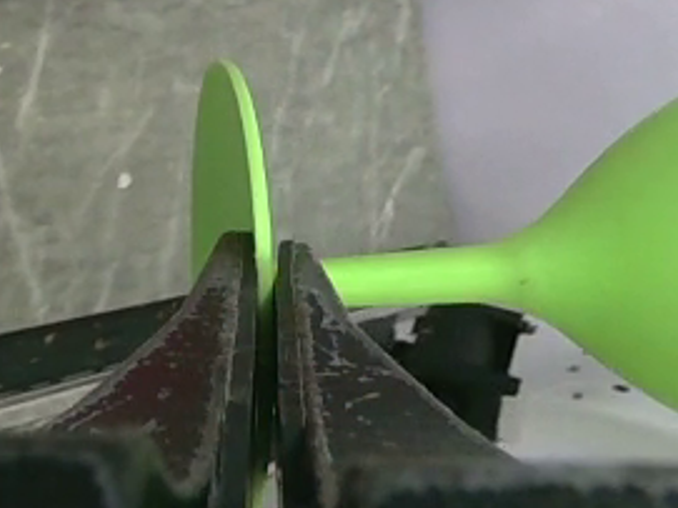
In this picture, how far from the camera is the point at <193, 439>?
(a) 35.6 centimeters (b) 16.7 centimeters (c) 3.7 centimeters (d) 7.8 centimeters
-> (d)
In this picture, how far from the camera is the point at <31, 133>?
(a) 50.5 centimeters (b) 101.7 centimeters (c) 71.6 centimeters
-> (a)
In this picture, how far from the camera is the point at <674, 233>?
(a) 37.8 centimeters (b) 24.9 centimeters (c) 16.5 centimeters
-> (c)
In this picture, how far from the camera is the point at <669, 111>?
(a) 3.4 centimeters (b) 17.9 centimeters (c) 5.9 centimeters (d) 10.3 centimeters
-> (b)
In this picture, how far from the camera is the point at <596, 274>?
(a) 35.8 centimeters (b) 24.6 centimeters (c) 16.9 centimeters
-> (c)
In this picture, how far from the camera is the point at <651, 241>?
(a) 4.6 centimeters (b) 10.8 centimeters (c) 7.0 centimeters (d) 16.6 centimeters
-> (d)
